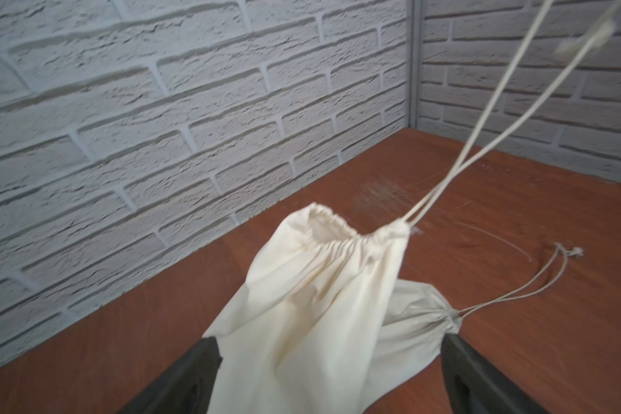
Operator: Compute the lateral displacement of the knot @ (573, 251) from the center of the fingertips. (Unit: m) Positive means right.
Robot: +0.341
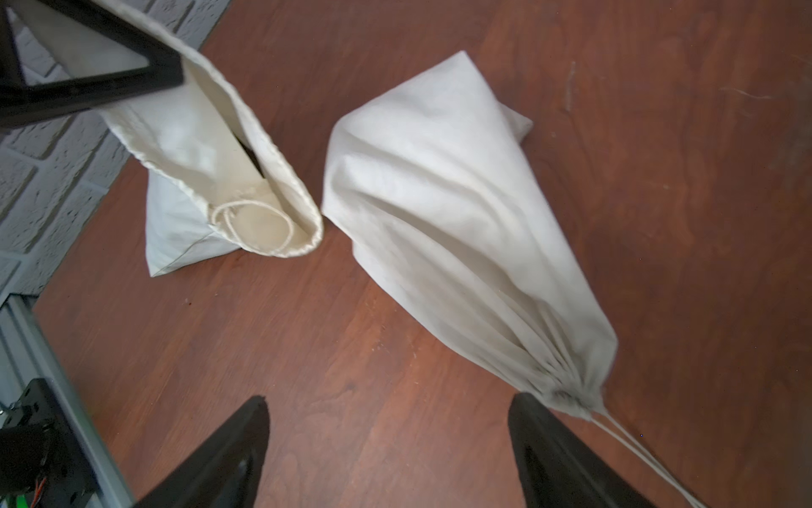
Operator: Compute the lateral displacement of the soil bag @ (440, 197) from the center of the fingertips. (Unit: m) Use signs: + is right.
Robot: +0.029
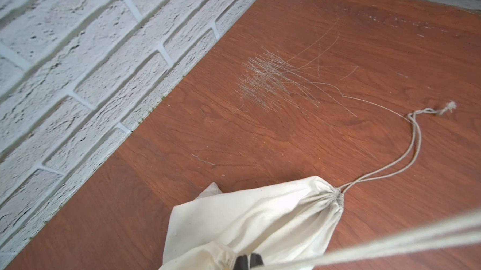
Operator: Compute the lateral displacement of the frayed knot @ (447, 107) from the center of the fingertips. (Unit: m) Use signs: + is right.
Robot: +0.300
